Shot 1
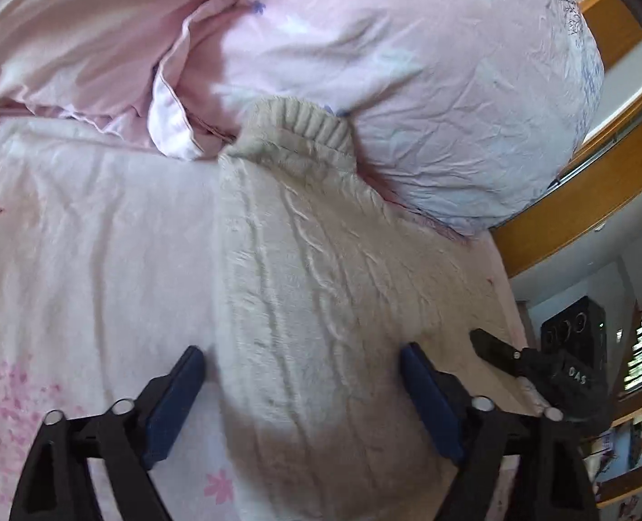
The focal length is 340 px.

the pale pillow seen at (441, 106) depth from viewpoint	17.1 centimeters
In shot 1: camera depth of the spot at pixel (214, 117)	17.0 centimeters
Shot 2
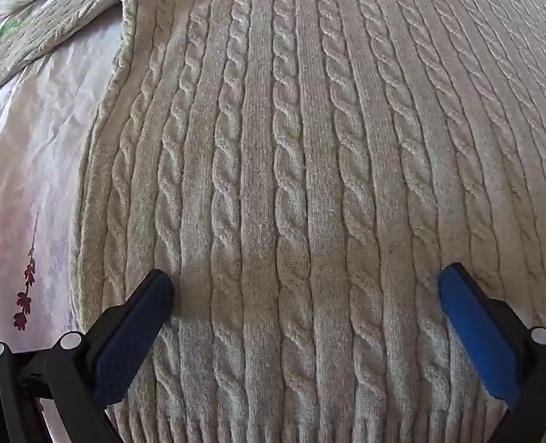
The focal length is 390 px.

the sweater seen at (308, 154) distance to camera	12.8 centimeters
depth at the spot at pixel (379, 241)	11.4 centimeters
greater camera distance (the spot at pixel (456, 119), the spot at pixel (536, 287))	The spot at pixel (456, 119)
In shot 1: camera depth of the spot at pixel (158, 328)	11.0 centimeters
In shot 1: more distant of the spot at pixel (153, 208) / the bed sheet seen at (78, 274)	The spot at pixel (153, 208)
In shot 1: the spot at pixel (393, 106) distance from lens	16.9 centimeters
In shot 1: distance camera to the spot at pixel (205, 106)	16.2 centimeters
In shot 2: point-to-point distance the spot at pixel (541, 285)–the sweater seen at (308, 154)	10.7 centimeters
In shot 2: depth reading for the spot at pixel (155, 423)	10.1 centimeters
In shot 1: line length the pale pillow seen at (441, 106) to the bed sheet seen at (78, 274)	22.7 centimeters
